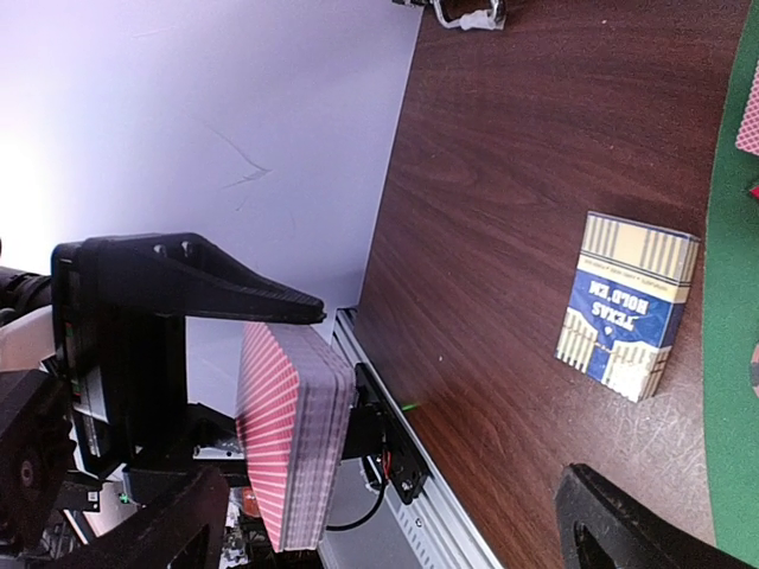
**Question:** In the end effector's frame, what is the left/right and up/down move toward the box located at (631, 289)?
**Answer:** right 12.7 cm, up 0.9 cm

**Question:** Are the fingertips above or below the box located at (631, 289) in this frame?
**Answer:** below

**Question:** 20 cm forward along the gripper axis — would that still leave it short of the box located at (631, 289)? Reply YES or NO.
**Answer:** NO

